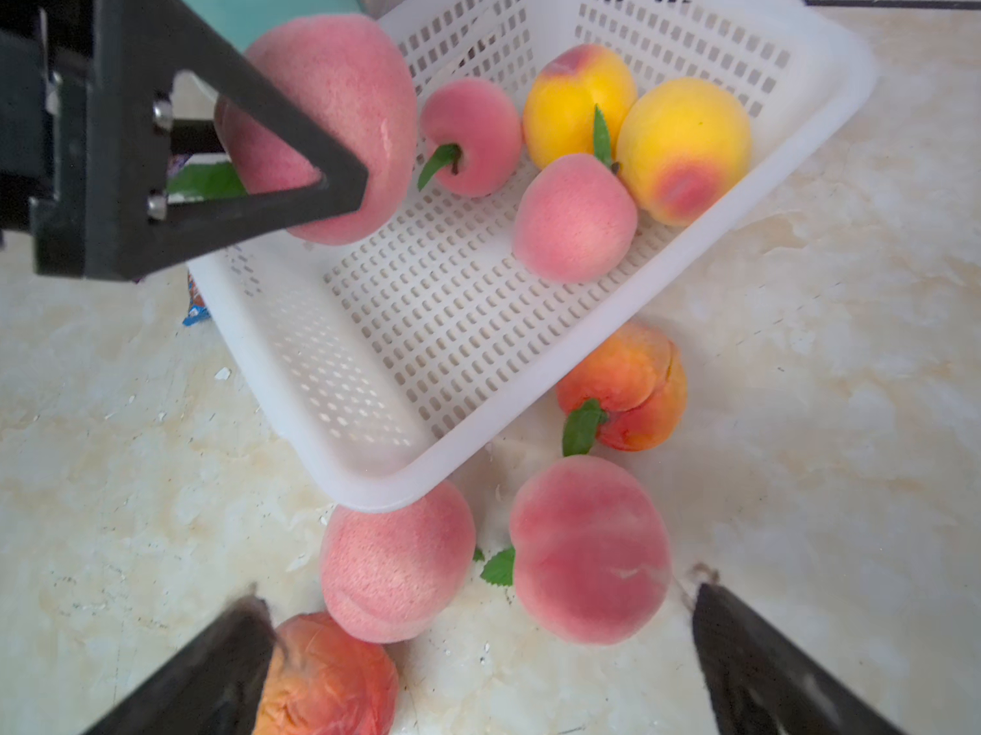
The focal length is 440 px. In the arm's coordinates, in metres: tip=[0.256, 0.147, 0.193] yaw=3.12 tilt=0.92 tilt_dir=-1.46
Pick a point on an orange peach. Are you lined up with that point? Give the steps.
Orange peach: pixel (333, 683)
Spot straight below the gripper: (528, 604)
Error right in the image: about -0.091 m
Error up in the image: about -0.032 m
Image right, in the arm's axes = (cos(yaw), sin(yaw)) = (cos(3.12), sin(3.12)) = (-1.000, 0.022)
Image up, in the arm's axes = (-sin(yaw), cos(yaw)) = (-0.022, -1.000)
Move = error right * image right + error up * image up = -0.091 * (-1.000, 0.022) + (-0.032) * (-0.022, -1.000) = (0.092, 0.030) m
New position = tip + move = (0.256, 0.147) + (0.092, 0.030) = (0.348, 0.177) m
Length of the move = sqrt(0.092^2 + 0.030^2) = 0.097 m
Lined up (within 0.02 m)? 0.097 >= 0.02, so no
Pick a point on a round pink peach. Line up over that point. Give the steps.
Round pink peach: pixel (588, 532)
Spot straight below the gripper: (528, 604)
Error right in the image: about 0.029 m
Error up in the image: about 0.029 m
Image right, in the arm's axes = (cos(yaw), sin(yaw)) = (cos(3.12), sin(3.12)) = (-1.000, 0.022)
Image up, in the arm's axes = (-sin(yaw), cos(yaw)) = (-0.022, -1.000)
Move = error right * image right + error up * image up = 0.029 * (-1.000, 0.022) + 0.029 * (-0.022, -1.000) = (-0.030, -0.028) m
New position = tip + move = (0.256, 0.147) + (-0.030, -0.028) = (0.226, 0.119) m
Length of the move = sqrt((-0.030)^2 + (-0.028)^2) = 0.041 m
Lined up to begin with (within 0.02 m)? 0.041 >= 0.02, so no
